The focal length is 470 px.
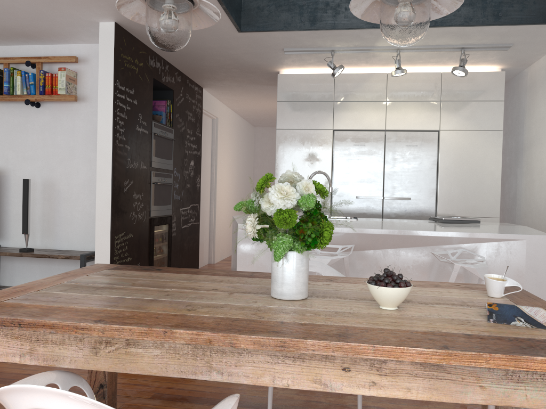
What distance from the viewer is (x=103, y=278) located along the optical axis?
1.91 metres

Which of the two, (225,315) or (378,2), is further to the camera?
(378,2)

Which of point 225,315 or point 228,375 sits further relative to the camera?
point 225,315

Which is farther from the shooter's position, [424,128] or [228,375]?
[424,128]

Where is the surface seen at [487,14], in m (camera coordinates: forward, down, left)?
(3.79, -1.52, -1.72)

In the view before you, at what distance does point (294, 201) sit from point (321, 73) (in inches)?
162

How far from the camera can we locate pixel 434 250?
327cm

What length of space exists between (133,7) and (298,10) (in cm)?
257

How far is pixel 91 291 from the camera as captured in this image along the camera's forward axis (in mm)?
1665

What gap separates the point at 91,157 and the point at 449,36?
3.49 metres

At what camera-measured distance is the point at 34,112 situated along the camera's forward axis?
470cm

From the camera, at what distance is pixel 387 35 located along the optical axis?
158cm

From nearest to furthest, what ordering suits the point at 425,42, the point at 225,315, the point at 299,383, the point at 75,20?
the point at 299,383 → the point at 225,315 → the point at 75,20 → the point at 425,42

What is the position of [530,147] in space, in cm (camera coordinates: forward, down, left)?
(485, -58, -264)

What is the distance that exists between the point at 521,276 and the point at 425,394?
2333mm

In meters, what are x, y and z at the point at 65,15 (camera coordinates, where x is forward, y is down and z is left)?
(3.85, -1.54, 1.69)

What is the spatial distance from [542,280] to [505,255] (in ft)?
0.91

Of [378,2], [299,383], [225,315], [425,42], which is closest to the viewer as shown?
[299,383]

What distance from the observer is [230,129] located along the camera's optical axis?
795cm

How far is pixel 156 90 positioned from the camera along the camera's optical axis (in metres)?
5.38

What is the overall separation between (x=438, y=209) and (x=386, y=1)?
3836 millimetres

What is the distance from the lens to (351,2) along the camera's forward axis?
159 cm

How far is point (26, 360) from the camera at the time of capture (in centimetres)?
135
